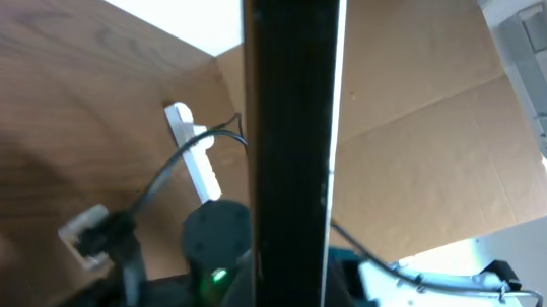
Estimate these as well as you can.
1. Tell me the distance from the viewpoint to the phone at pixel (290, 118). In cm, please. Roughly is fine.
5 cm
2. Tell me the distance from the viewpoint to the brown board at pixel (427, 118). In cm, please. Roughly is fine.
93 cm
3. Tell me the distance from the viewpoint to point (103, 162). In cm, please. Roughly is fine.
45 cm
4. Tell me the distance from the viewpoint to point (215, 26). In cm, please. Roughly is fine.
88 cm
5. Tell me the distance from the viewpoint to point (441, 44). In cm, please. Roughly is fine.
91 cm
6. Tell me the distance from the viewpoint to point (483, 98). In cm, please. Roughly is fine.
89 cm
